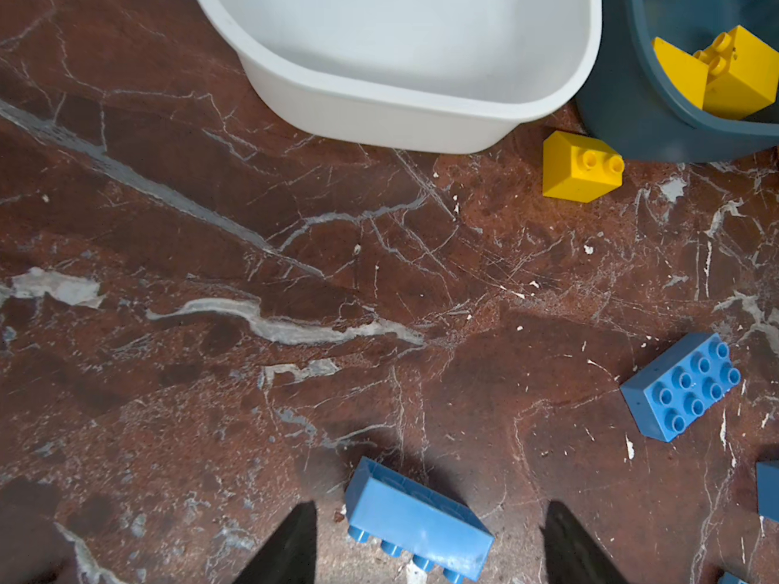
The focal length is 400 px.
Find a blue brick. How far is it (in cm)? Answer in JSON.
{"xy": [687, 380], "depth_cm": 22.5}
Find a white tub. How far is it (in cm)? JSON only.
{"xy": [410, 50], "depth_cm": 21.5}
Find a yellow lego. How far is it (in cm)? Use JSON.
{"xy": [582, 167], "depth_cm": 20.5}
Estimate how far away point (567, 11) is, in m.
0.182
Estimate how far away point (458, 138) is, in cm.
18.6
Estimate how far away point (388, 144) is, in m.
0.194
